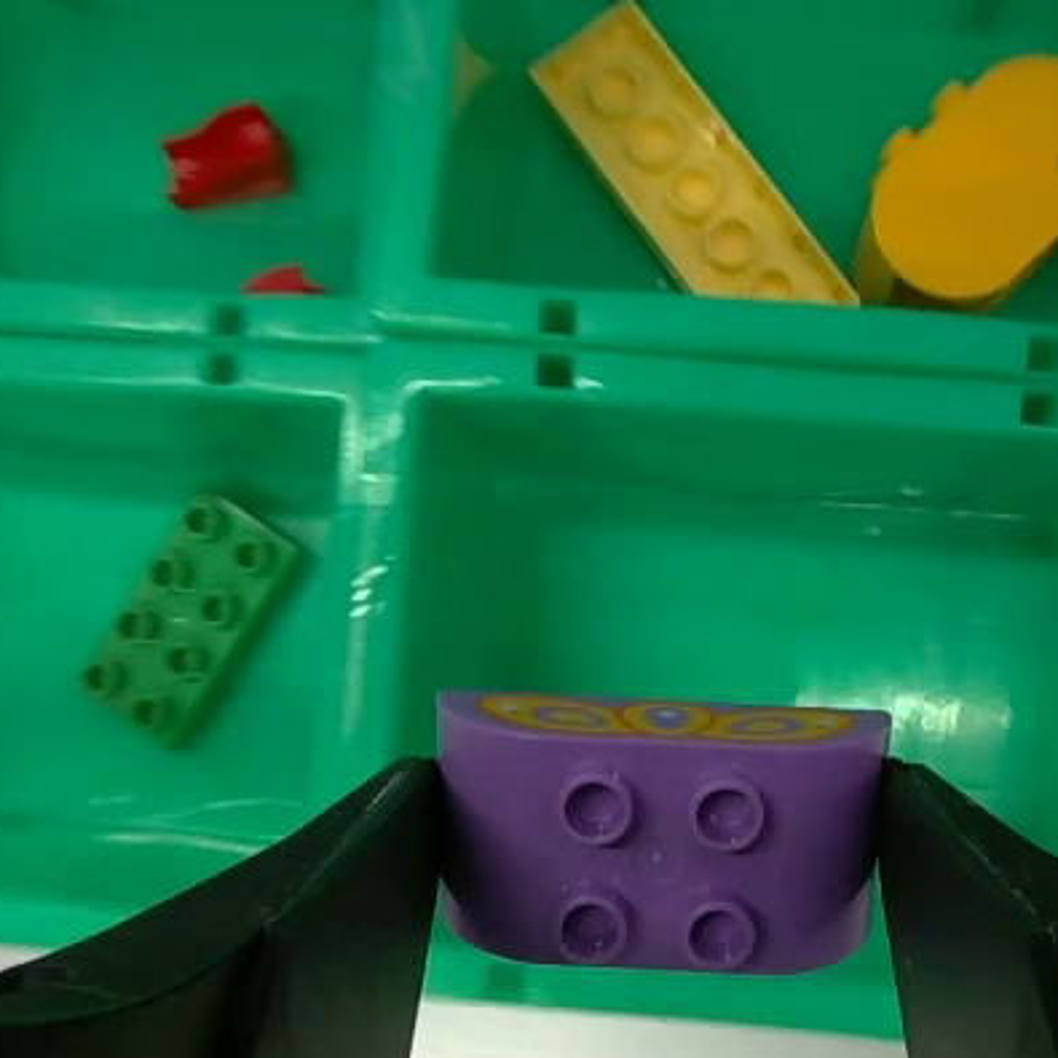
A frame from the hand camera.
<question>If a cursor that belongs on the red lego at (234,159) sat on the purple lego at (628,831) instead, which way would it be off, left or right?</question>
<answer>Right.</answer>
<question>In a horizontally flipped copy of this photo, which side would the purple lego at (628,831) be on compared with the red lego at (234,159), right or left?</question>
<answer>Left.</answer>
